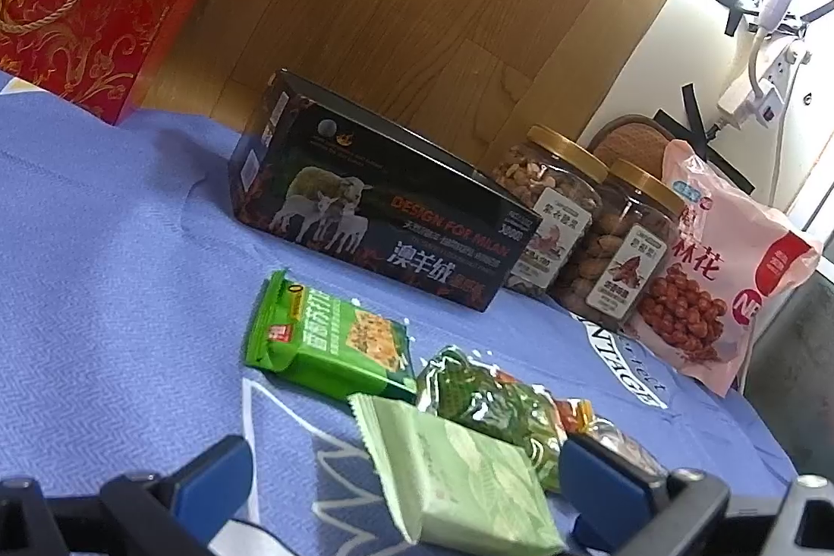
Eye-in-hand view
teleop here, will the green snack packet at x=329, y=345 fit between the pads at 30 millimetres open? -> Nope.
Can you tell me whether the pink snack bag or the green snack packet at x=329, y=345 is closer to the camera? -> The green snack packet.
How far back from the lens is the pale green packet at x=460, y=490? Roughly is fine. Write numbers in words. -> One hundred eighty-three millimetres.
